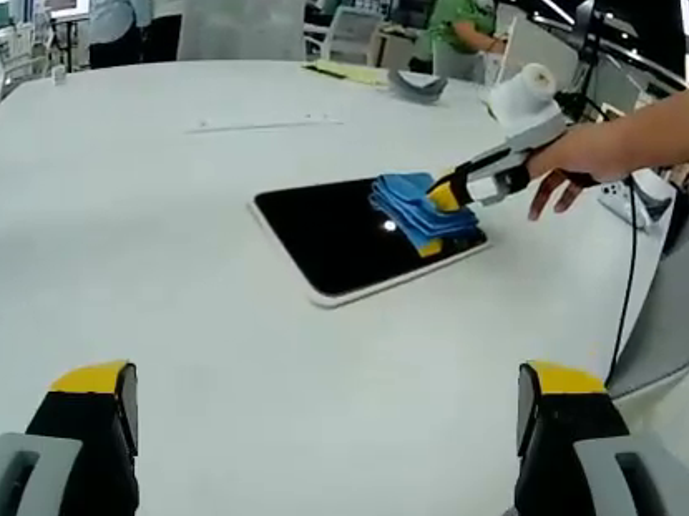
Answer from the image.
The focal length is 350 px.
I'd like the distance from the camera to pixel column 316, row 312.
274 millimeters

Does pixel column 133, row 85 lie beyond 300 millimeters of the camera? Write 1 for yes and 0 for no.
1

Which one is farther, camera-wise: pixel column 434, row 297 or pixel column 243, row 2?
pixel column 243, row 2

